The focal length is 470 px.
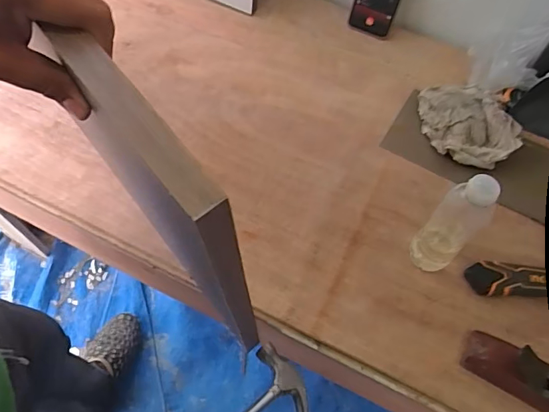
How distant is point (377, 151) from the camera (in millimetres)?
724

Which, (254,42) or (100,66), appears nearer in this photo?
(100,66)

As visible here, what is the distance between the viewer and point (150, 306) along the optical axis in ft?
3.999

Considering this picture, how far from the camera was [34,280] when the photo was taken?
124.4 centimetres

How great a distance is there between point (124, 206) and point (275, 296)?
25.0cm

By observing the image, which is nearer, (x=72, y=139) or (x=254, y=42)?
(x=72, y=139)

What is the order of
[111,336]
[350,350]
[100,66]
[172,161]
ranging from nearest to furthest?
[172,161] → [100,66] → [350,350] → [111,336]

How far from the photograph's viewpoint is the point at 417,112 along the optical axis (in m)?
0.751

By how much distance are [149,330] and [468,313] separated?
83.1cm

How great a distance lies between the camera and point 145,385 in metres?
1.134

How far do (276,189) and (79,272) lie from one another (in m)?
0.796

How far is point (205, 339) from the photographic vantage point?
3.889 ft

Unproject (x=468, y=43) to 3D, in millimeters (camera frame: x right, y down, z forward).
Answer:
(345, -288, 832)

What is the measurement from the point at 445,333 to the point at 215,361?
71.0 centimetres

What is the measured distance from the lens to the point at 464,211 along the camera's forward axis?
537 millimetres

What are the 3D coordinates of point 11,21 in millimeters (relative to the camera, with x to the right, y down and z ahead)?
(-147, -103, 262)

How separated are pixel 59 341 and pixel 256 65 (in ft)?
1.961

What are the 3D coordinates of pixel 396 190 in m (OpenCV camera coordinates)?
(0.180, -0.023, 0.691)

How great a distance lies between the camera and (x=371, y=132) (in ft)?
2.423

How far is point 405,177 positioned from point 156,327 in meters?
0.780

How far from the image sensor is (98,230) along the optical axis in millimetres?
661

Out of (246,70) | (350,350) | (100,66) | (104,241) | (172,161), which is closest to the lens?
(172,161)

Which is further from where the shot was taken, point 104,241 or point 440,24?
point 440,24
